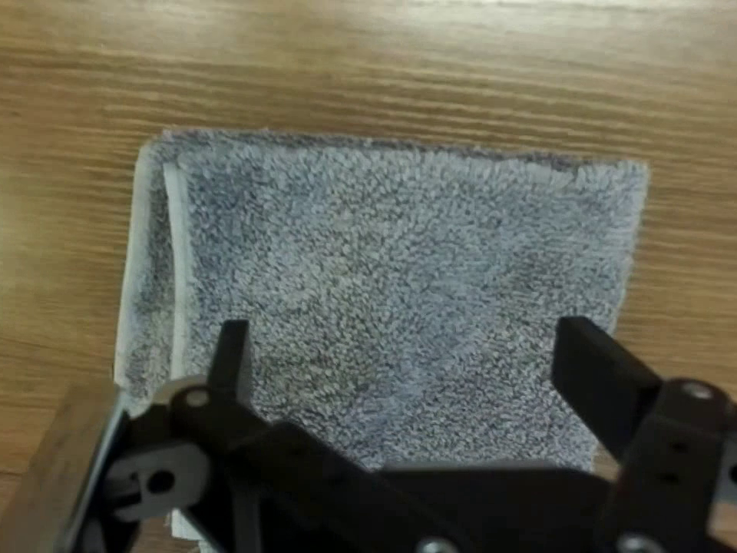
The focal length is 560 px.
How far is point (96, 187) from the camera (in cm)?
23.7
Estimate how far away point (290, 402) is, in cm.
24.3
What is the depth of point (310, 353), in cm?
23.9
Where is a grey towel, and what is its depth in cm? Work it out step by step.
Position in the image: (404, 256)
Opposite edges: (124, 283), (614, 322)
Size in pixels = sqrt((614 - 124)^2 + (322 - 283)^2) = 492 px
Physical size: about 20.4 cm
Depth = focal length * physical size / size in pixels = 560 * 20.4 / 492 = 23.2 cm
